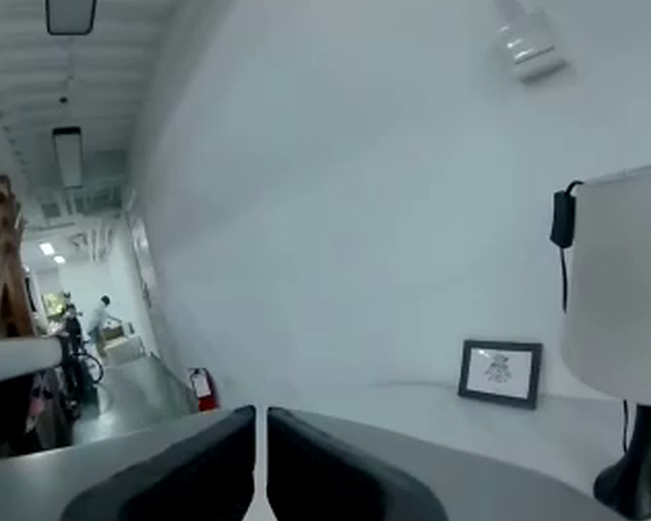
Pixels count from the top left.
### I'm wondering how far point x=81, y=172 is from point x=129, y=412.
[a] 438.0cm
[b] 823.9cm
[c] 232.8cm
[c]

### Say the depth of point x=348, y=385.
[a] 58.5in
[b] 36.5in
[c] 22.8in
[b]

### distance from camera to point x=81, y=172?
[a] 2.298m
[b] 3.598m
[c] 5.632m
[a]

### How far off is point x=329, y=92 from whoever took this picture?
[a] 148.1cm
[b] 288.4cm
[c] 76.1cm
[c]

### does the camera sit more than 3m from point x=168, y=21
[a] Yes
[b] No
[b]

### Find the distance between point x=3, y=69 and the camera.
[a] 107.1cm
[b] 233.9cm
[a]

